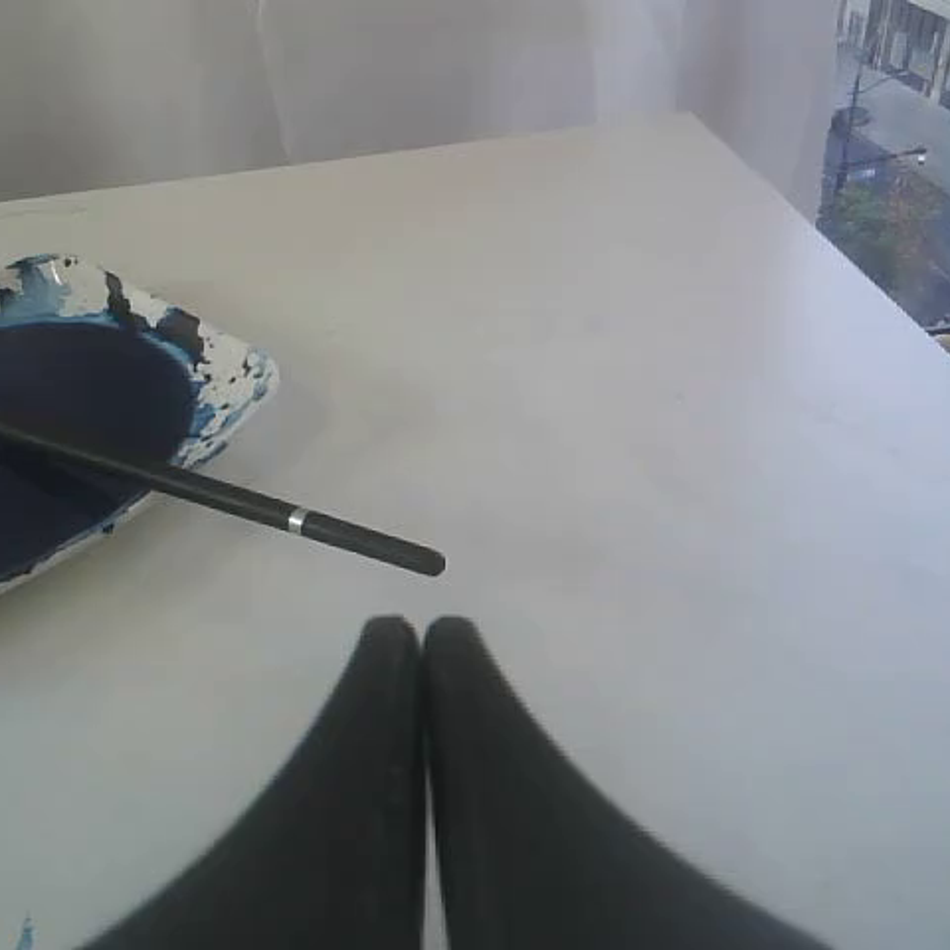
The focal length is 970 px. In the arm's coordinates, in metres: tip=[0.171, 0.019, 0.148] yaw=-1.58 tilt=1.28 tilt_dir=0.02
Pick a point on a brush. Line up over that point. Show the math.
Brush: pixel (218, 489)
Where the gripper would land: below the image
Error right in the image ≈ -0.078 m
Error up in the image ≈ 0.196 m
Image right, in the arm's axes = (cos(yaw), sin(yaw)) = (cos(-1.58), sin(-1.58)) = (-0.009, -1.000)
Image up, in the arm's axes = (-sin(yaw), cos(yaw)) = (1.000, -0.009)
Move = error right × image right + error up × image up = -0.078 × (-0.009, -1.000) + 0.196 × (1.000, -0.009) = (0.197, 0.076) m
New position = tip + move = (0.171, 0.019) + (0.197, 0.076) = (0.368, 0.095) m
Distance to move = √(0.197² + 0.076²) = 0.211 m
Already lined up (within 0.02 m)? 0.211 ≥ 0.02, so no
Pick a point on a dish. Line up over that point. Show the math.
Dish: pixel (230, 373)
Where the gripper would land: below the image
Error right in the image ≈ -0.092 m
Error up in the image ≈ 0.304 m
Image right, in the arm's axes = (cos(yaw), sin(yaw)) = (cos(-1.58), sin(-1.58)) = (-0.009, -1.000)
Image up, in the arm's axes = (-sin(yaw), cos(yaw)) = (1.000, -0.009)
Move = error right × image right + error up × image up = -0.092 × (-0.009, -1.000) + 0.304 × (1.000, -0.009) = (0.305, 0.089) m
New position = tip + move = (0.171, 0.019) + (0.305, 0.089) = (0.476, 0.108) m
Distance to move = √(0.305² + 0.089²) = 0.318 m
Already lined up (within 0.02 m)? 0.318 ≥ 0.02, so no
